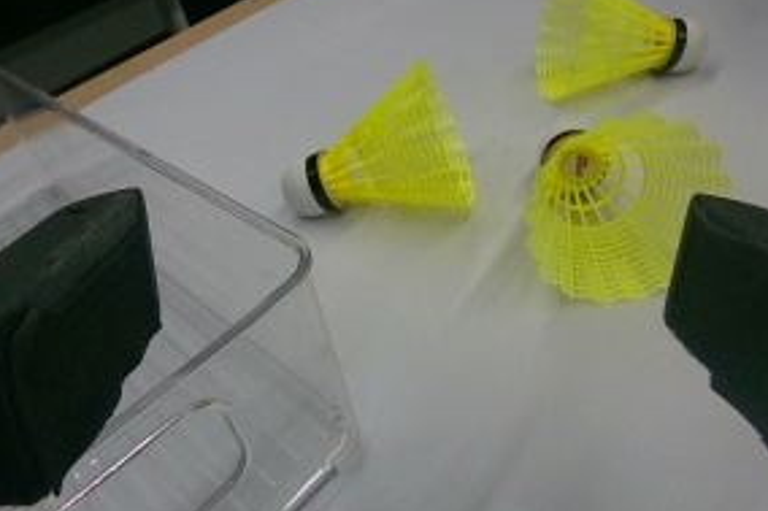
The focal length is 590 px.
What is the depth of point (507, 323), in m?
0.206
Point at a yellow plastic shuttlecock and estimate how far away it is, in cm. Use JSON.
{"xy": [623, 174], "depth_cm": 22.0}
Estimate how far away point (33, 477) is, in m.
0.065
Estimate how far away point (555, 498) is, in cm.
15.8
